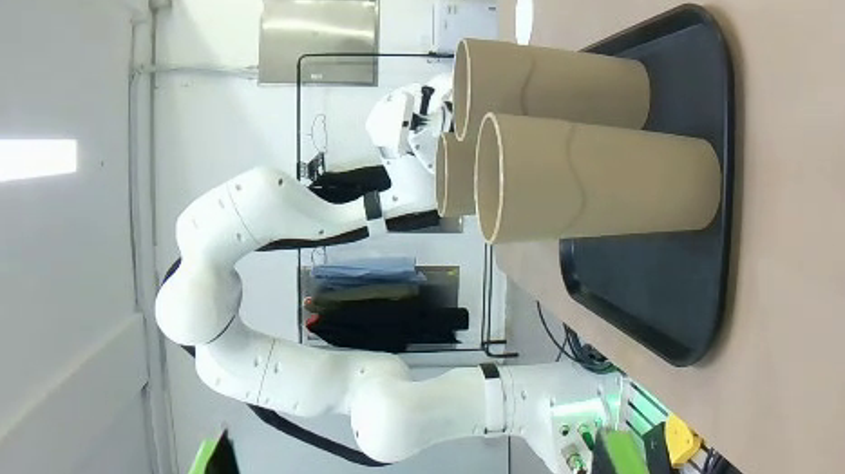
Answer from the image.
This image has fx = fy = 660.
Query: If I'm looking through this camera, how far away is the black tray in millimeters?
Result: Approximately 508 mm
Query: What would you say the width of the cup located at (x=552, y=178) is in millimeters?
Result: Approximately 72 mm
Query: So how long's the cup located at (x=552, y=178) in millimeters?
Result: Approximately 174 mm
